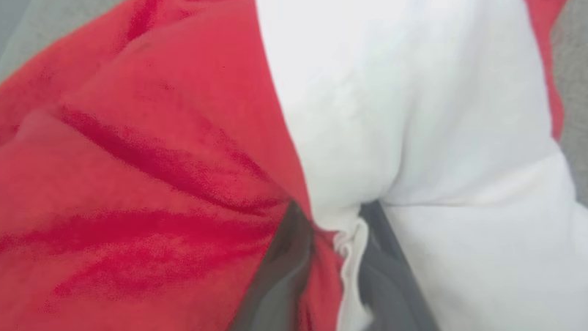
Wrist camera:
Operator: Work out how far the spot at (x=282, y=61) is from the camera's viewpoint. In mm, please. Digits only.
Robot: 87
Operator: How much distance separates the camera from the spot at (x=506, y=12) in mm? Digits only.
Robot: 79
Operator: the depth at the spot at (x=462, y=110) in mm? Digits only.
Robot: 81
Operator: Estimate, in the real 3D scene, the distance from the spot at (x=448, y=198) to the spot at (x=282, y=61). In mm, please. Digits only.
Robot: 54
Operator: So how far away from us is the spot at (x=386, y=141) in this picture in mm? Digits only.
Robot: 83
